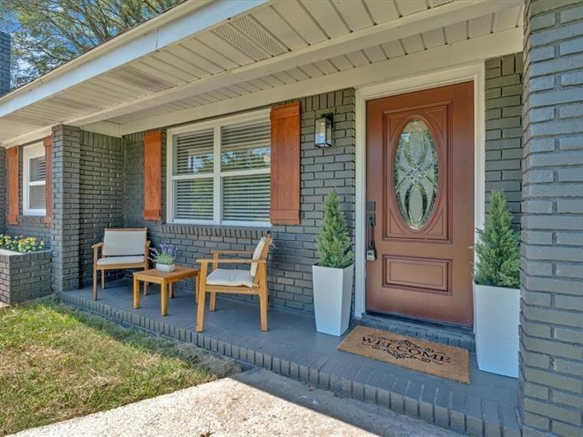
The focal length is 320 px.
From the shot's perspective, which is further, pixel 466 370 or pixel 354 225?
pixel 354 225

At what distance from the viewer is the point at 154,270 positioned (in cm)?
370

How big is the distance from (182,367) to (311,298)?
1.39m

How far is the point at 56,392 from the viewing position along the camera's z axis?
213 centimetres

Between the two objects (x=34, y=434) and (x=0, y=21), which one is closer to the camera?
(x=34, y=434)

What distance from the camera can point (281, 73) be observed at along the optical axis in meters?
3.10

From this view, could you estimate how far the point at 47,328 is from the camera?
3213 mm

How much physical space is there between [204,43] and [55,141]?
3.36 meters

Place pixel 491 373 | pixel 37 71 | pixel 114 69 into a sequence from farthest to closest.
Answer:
1. pixel 37 71
2. pixel 114 69
3. pixel 491 373

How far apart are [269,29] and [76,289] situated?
166 inches

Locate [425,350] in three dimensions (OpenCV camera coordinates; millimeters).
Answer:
(1031, 1017, 2505)

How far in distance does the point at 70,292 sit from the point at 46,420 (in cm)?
289

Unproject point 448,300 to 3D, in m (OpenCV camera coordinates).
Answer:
(1.34, 0.70, 2.77)

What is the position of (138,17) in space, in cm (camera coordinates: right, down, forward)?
(-306, -402, 649)

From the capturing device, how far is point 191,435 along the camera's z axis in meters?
1.74

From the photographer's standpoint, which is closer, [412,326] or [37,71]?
[412,326]

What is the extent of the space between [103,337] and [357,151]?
2.95 m

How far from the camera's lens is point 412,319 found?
2919 millimetres

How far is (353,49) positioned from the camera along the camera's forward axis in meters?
2.36

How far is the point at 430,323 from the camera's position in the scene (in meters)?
2.83

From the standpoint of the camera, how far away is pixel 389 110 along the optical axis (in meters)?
3.01

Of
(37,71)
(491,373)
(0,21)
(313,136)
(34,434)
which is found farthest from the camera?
(37,71)

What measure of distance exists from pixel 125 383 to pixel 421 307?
94.7 inches
